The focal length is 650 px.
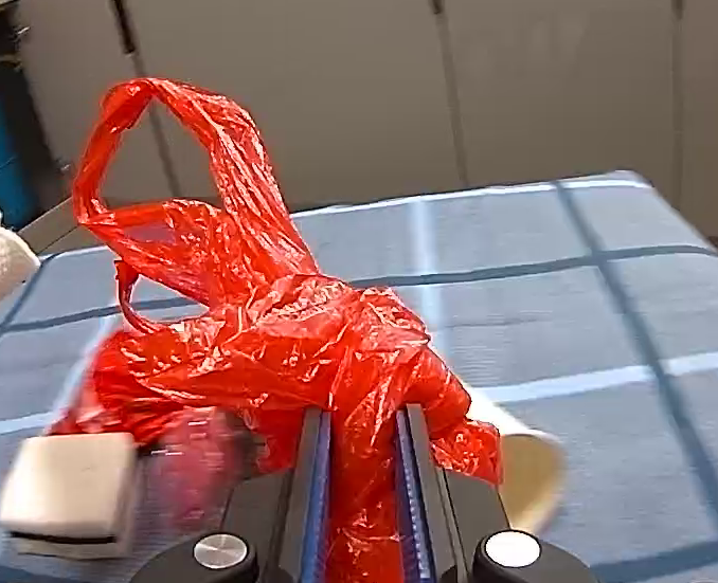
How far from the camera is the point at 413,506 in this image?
92mm

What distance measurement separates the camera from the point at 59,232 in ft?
6.208

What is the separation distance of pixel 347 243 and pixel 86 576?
0.884 feet

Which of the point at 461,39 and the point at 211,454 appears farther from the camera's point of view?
the point at 461,39

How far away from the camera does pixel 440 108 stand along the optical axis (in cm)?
120.7

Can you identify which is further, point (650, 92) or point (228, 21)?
point (228, 21)

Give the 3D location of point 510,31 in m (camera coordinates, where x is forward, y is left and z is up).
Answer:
(1.056, -0.266, 0.452)

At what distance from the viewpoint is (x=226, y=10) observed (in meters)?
1.293

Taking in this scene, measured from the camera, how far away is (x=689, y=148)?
1019mm

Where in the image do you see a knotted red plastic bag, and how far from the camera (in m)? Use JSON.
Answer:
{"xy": [269, 333], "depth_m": 0.127}

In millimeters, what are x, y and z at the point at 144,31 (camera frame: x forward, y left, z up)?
(1428, 517, 624)

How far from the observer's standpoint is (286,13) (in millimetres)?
1233

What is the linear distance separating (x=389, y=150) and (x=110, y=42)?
784 millimetres

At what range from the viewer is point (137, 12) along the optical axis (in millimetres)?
1404

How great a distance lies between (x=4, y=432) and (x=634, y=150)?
1070 millimetres

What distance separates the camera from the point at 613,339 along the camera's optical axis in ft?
1.027

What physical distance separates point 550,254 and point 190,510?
256 millimetres

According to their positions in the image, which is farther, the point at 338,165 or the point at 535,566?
the point at 338,165
